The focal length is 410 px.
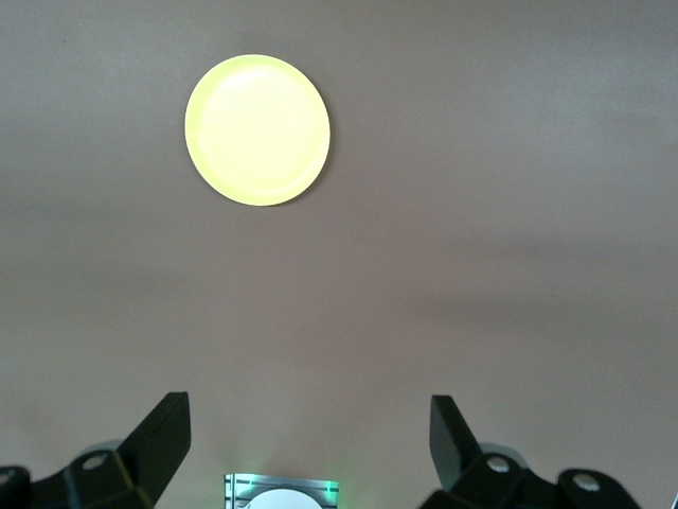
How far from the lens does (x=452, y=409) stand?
0.439 feet

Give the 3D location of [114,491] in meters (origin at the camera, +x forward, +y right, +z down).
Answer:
(0.095, -0.053, 0.055)

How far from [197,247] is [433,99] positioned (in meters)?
0.376

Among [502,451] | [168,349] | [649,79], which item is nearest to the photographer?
[649,79]

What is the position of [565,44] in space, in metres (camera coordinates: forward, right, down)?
(0.500, 0.275, -0.261)

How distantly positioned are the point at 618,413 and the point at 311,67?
2.265 feet

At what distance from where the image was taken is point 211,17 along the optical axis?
49.8 cm

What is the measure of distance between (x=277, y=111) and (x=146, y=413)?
1.679 ft

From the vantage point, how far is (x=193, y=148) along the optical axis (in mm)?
529

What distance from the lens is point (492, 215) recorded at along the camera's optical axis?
1.838 feet

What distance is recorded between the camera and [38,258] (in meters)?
0.585

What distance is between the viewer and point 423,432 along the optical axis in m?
0.657

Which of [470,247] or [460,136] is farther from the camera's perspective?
[470,247]

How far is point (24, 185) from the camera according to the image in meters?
0.557

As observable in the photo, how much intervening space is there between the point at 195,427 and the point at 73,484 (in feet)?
2.065

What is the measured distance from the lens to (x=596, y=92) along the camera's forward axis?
1.688 feet

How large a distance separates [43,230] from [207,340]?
27.6 cm

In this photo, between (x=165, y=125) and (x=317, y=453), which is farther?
(x=317, y=453)

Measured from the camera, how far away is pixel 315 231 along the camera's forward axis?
57.0 cm

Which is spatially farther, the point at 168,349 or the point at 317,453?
the point at 317,453

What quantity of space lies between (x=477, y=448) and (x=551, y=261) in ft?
1.735

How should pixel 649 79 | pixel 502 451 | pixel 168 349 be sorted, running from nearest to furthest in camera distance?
pixel 649 79 < pixel 168 349 < pixel 502 451

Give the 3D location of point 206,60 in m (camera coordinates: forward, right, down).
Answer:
(0.512, -0.171, -0.245)
